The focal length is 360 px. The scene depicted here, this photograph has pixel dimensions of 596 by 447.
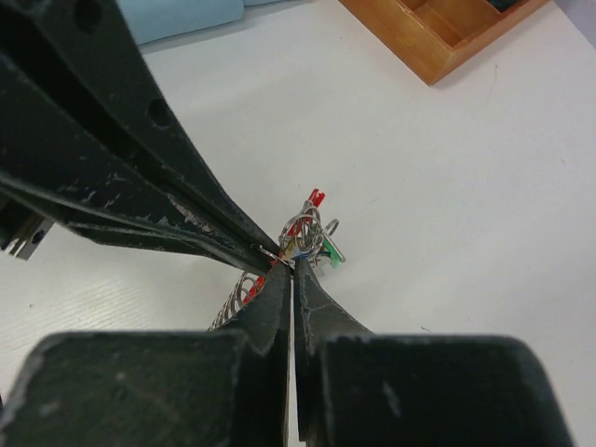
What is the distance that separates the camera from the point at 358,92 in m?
0.379

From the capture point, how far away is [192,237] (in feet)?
0.407

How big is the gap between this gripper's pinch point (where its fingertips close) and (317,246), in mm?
24

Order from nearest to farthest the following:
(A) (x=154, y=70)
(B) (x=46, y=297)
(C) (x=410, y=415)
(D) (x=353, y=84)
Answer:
(C) (x=410, y=415), (B) (x=46, y=297), (A) (x=154, y=70), (D) (x=353, y=84)

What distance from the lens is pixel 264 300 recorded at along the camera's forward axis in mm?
98

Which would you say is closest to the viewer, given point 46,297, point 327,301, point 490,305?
point 327,301

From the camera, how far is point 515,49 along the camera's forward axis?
0.433 meters

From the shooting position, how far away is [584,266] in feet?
1.135

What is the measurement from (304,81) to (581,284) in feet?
1.091

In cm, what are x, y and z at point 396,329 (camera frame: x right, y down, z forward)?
(8.2, 8.7, 30.2)

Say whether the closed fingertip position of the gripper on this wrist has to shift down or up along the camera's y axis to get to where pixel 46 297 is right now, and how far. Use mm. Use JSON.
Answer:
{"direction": "down", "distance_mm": 39}

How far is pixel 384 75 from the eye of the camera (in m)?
0.391

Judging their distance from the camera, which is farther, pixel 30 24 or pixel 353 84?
pixel 353 84

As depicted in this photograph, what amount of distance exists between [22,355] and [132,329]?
76mm

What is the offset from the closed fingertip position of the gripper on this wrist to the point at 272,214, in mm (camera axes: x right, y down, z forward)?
(-21, -26, 171)

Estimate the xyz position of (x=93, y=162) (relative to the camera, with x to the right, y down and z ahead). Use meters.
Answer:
(-0.052, -0.016, 0.092)

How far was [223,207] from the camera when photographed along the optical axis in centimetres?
13.0

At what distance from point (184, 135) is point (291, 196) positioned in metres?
0.217

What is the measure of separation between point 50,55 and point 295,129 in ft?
0.939

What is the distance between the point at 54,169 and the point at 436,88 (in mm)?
398

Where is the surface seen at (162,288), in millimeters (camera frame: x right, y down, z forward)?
(-107, 50, 288)

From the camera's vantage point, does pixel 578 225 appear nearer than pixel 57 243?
No

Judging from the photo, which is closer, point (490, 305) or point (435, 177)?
point (490, 305)

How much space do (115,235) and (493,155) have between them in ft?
1.204

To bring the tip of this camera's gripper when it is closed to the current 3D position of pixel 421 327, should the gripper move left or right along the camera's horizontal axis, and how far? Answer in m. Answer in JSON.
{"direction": "right", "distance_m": 0.106}

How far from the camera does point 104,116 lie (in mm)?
92

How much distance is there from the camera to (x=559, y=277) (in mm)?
338
